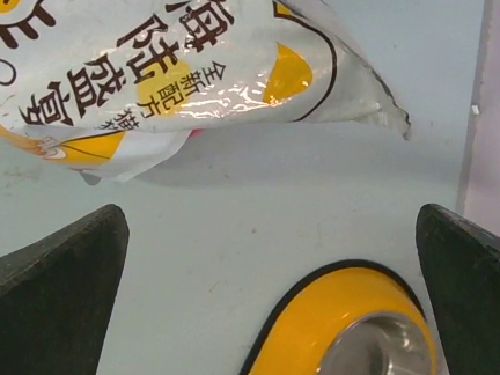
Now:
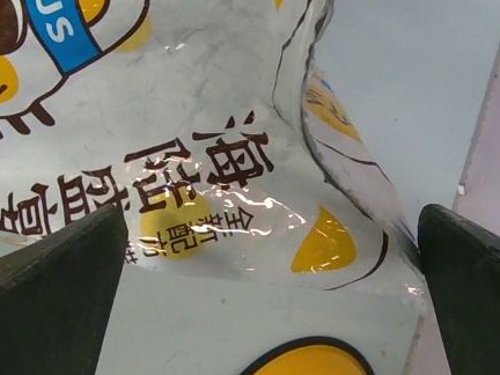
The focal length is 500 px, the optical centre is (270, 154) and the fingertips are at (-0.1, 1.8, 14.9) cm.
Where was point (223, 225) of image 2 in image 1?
[202, 78]
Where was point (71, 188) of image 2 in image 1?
[78, 78]
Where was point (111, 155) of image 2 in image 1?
[105, 43]
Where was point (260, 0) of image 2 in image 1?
out of view
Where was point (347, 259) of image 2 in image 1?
[306, 83]
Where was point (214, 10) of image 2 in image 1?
out of view
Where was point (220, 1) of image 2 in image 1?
out of view
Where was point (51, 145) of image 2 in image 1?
[56, 44]
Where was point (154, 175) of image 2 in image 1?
[142, 52]
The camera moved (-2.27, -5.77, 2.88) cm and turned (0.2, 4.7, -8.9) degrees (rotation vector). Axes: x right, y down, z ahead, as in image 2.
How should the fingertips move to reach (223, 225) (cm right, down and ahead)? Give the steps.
Match in image 1: (202, 78)
Lens distortion: small
Without the rotation = (202, 78) rotated by (-0.2, -4.7, 8.9) degrees = (173, 66)
Shift in y = 66 - 225 = -159 px
Pixels from centre = 66 - 154 = -88 px
Depth = (focal length * move down - pixels from centre * move ahead) / shift = (500 * (-5.77) - (-88) * 2.88) / (-159) = (-2885 - (-253.44)) / (-159) = -2631.56 / (-159) = 16.6 cm
Right of the camera = (x - centre x) * depth / focal length = (223 - 270) * 16.6 / 500 = -1.6 cm
Down from the camera = (y - centre y) * depth / focal length = (225 - 154) * 16.6 / 500 = 2.4 cm
Offset = (right, down, depth) - fingertips = (-1.6, 2.4, 16.6) - (-0.1, 1.8, 14.9) = (-1.5, 0.6, 1.7) cm
Is that point where the fingertips would close? maybe
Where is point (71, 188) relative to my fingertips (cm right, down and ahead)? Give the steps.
Match in image 1: (78, 78)
Lens distortion: small
Without the rotation = (78, 78) rotated by (-0.2, -4.7, 8.9) degrees = (44, 44)
Shift in y = 44 - 188 = -144 px
Pixels from centre = 44 - 154 = -110 px
Depth = (focal length * move down - pixels from centre * move ahead) / shift = (500 * (-5.77) - (-110) * 2.88) / (-144) = (-2885 - (-316.8)) / (-144) = -2568.2 / (-144) = 17.8 cm
Right of the camera = (x - centre x) * depth / focal length = (71 - 270) * 17.8 / 500 = -7.1 cm
Down from the camera = (y - centre y) * depth / focal length = (188 - 154) * 17.8 / 500 = 1.2 cm
Offset = (right, down, depth) - fingertips = (-7.1, 1.2, 17.8) - (-0.1, 1.8, 14.9) = (-7.0, -0.6, 2.9) cm
Is that point where the fingertips would close? no
